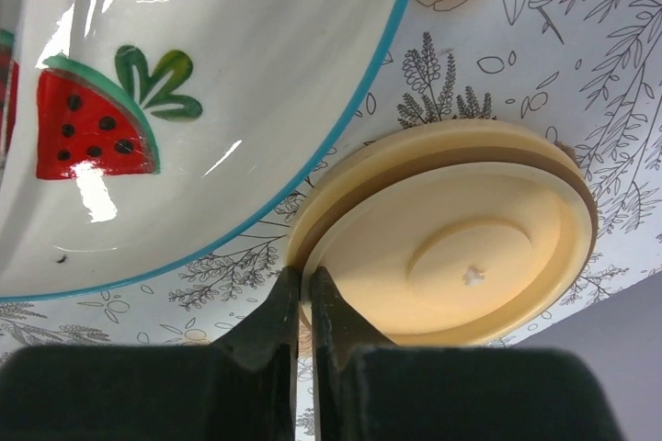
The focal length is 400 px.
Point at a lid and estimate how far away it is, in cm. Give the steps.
Pixel: (446, 225)
Opposite edges: (292, 232), (595, 232)
Size in pixels = 595 − 292 = 303 px
Real size ≈ 10.6 cm
Distance = focal length × real size / size in pixels = 400 × 10.6 / 303 = 14.0 cm
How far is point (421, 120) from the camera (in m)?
0.123
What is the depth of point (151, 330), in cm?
17.4
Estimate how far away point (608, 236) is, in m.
0.177
